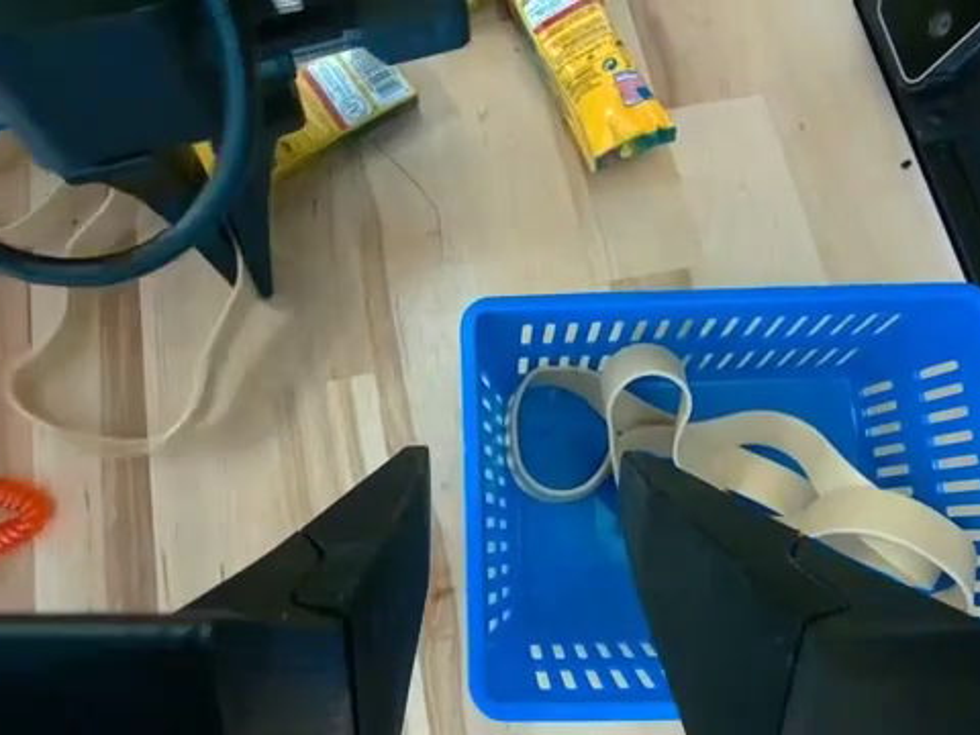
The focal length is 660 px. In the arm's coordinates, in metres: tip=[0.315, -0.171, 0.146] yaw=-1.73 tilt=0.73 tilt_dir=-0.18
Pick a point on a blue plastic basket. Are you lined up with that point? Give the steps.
Blue plastic basket: pixel (948, 368)
Spot straight below the gripper: (496, 548)
Offset right in the picture ≈ 0.137 m
Offset up in the picture ≈ 0.050 m
Picture right, in the arm's axes = (cos(yaw), sin(yaw)) = (cos(-1.73), sin(-1.73)) = (-0.159, -0.987)
Picture up, in the arm's axes = (-sin(yaw), cos(yaw)) = (0.987, -0.159)
Move = offset right × picture right + offset up × picture up = 0.137 × (-0.159, -0.987) + 0.050 × (0.987, -0.159) = (0.028, -0.143) m
Target = tip + move = (0.315, -0.171) + (0.028, -0.143) = (0.343, -0.314) m
Length of the move = √(0.028² + (-0.143)²) = 0.146 m
Lined up (within 0.02 m)? 0.146 ≥ 0.02, so no
